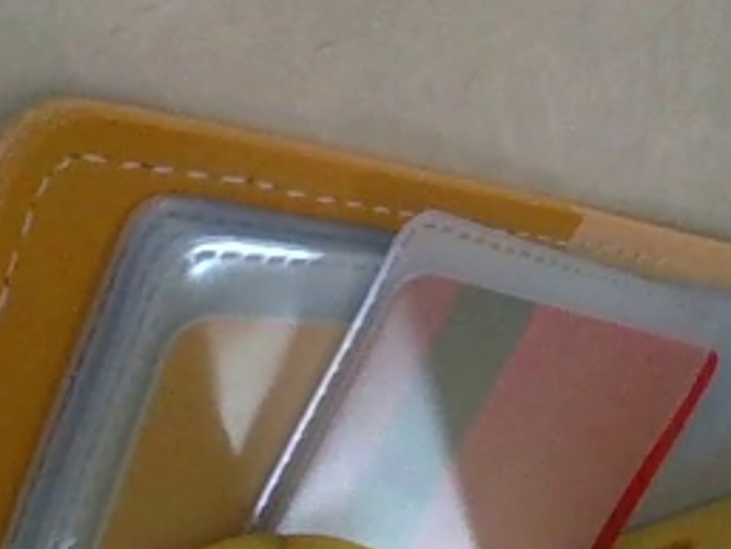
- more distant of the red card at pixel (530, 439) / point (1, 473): The red card at pixel (530, 439)
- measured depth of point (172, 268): 7.9 cm
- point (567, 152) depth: 10.5 cm
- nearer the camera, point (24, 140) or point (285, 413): Point (24, 140)
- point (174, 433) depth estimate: 8.7 cm
